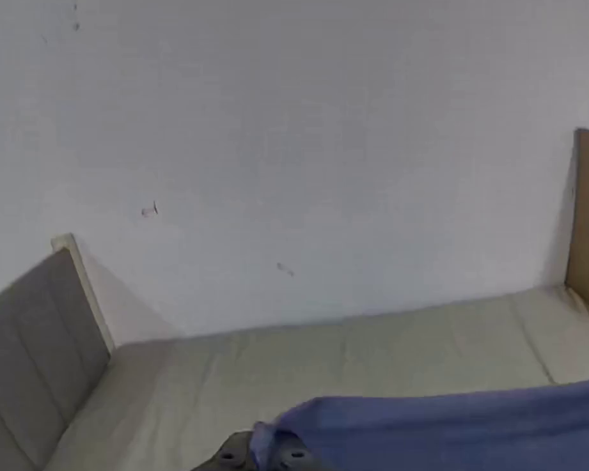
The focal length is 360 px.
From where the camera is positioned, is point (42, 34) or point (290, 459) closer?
point (290, 459)

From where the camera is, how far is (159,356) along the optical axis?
94.2 centimetres

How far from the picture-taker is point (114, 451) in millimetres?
604

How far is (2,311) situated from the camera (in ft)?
1.920

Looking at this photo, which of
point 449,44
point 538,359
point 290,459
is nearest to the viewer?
point 290,459

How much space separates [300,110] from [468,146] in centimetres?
44.9

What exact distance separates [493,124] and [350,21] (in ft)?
1.480

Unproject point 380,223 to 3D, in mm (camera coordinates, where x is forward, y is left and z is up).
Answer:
(951, -228, 35)

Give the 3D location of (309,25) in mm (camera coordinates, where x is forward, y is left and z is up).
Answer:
(791, -45, 507)

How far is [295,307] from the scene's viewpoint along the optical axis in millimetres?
1016

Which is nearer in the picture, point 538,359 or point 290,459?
point 290,459

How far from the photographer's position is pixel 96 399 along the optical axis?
0.768 metres

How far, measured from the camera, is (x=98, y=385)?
83.2 cm

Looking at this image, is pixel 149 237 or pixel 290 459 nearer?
pixel 290 459

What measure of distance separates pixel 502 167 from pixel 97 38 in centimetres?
111.7

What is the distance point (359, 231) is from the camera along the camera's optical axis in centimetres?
95.6

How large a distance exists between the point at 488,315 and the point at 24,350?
1.180 m

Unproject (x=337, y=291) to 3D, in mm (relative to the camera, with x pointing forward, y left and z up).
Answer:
(1005, -121, -154)

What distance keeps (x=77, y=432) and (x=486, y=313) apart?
1114 mm

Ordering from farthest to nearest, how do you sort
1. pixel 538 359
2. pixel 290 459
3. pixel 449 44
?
pixel 449 44 > pixel 538 359 > pixel 290 459

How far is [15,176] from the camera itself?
86.1 cm

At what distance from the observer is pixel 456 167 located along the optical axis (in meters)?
0.908

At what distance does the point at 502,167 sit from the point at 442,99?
0.838 ft
